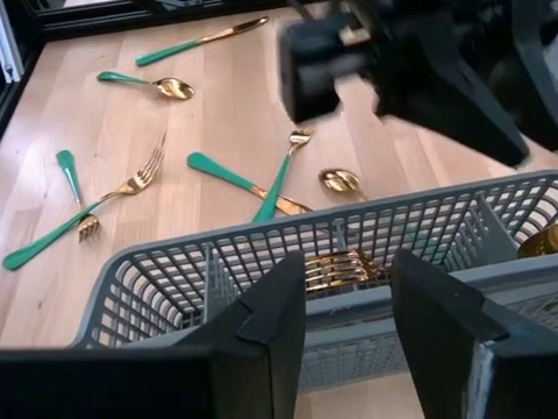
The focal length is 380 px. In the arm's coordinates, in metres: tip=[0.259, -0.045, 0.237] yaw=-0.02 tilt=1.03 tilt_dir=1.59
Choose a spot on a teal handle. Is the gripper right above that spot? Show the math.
Teal handle: at (16, 260)
Going straight down, the gripper lands at: (348, 340)
Error right in the picture ≈ -0.341 m
Error up in the picture ≈ 0.151 m
Picture right, in the arm's axes = (cos(yaw), sin(yaw)) = (cos(-0.02), sin(-0.02)) = (1.000, -0.020)
Picture up, in the arm's axes = (-sin(yaw), cos(yaw)) = (0.020, 1.000)
Move = error right · picture right + error up · picture up = -0.341 · (1.000, -0.020) + 0.151 · (0.020, 1.000) = (-0.338, 0.158) m
Target = tip + move = (0.259, -0.045) + (-0.338, 0.158) = (-0.079, 0.113) m
Distance to move = √((-0.338)² + 0.158²) = 0.373 m
Lined up (within 0.02 m)? 0.373 ≥ 0.02, so no
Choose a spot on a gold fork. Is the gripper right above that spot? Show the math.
Gold fork: at (138, 182)
Going straight down, the gripper lands at: (348, 340)
Error right in the picture ≈ -0.232 m
Error up in the picture ≈ 0.248 m
Picture right, in the arm's axes = (cos(yaw), sin(yaw)) = (cos(-0.02), sin(-0.02)) = (1.000, -0.020)
Picture up, in the arm's axes = (-sin(yaw), cos(yaw)) = (0.020, 1.000)
Move = error right · picture right + error up · picture up = -0.232 · (1.000, -0.020) + 0.248 · (0.020, 1.000) = (-0.227, 0.253) m
Target = tip + move = (0.259, -0.045) + (-0.227, 0.253) = (0.032, 0.208) m
Distance to move = √((-0.227)² + 0.253²) = 0.340 m
Lined up (within 0.02 m)? 0.340 ≥ 0.02, so no
